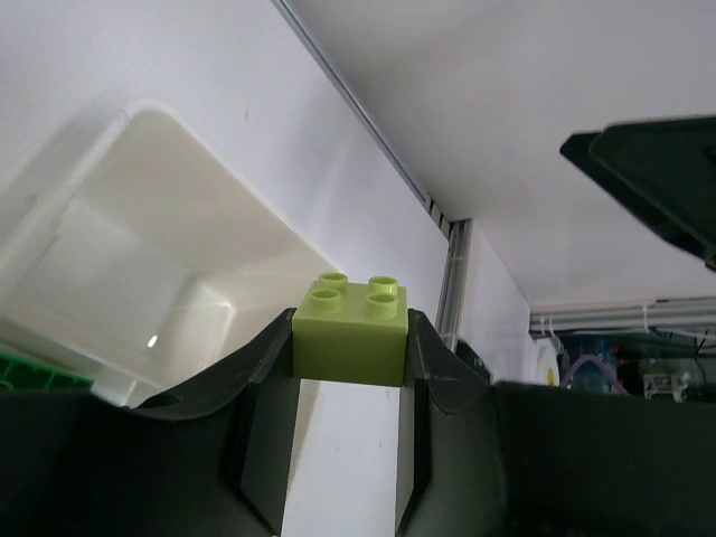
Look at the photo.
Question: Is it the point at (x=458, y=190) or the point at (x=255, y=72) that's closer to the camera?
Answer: Looking at the point at (x=458, y=190) and the point at (x=255, y=72), the camera sits closer to the point at (x=255, y=72).

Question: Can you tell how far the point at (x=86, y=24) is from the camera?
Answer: Measured from the camera, the point at (x=86, y=24) is 24.2 centimetres away.

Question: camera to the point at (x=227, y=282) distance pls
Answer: Measured from the camera, the point at (x=227, y=282) is 27.7 centimetres away.

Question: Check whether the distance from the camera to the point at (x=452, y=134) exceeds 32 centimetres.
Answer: yes

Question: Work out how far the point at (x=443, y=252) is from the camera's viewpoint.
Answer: As far as I can tell, the point at (x=443, y=252) is 56.8 centimetres from the camera.

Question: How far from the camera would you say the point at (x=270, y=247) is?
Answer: As far as I can tell, the point at (x=270, y=247) is 23.5 centimetres from the camera.

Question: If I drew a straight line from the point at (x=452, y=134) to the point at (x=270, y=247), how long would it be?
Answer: The real-world distance between the point at (x=452, y=134) and the point at (x=270, y=247) is approximately 35.9 centimetres.

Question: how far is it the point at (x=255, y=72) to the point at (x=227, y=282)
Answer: A string stretched from the point at (x=255, y=72) to the point at (x=227, y=282) would measure 17.6 centimetres.

